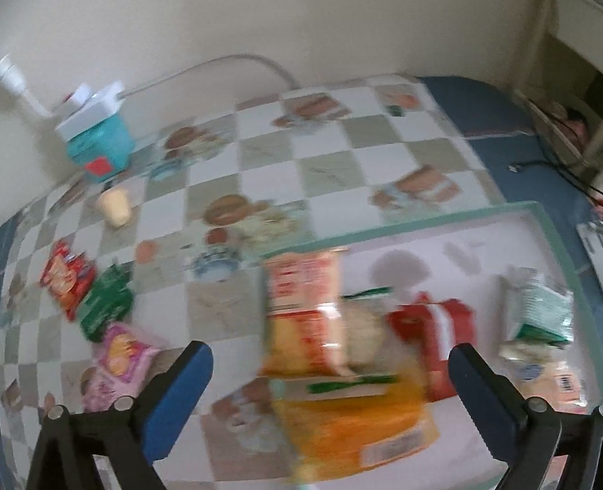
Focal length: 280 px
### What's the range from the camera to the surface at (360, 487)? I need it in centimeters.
I'd estimate 15.3 centimeters.

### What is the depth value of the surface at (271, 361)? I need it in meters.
0.164 meters, roughly.

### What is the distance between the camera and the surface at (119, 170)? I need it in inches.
That's 14.0 inches.

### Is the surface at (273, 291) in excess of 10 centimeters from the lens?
Yes

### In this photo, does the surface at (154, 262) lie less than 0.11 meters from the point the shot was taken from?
No

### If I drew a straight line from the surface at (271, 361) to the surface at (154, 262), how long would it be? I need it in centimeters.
Best guess: 18.3 centimeters.

